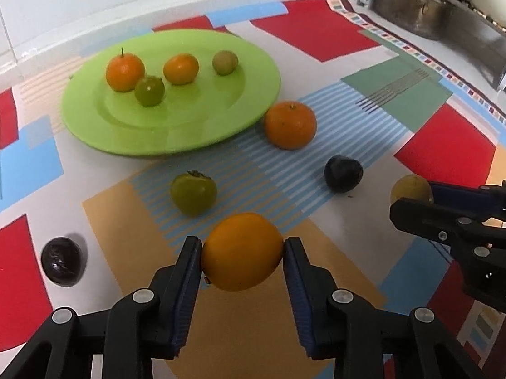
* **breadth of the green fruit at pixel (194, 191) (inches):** 1
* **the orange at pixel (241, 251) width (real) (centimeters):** 3
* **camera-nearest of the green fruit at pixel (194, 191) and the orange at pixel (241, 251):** orange
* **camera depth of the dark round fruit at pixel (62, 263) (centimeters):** 13
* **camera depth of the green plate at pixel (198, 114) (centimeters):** 24
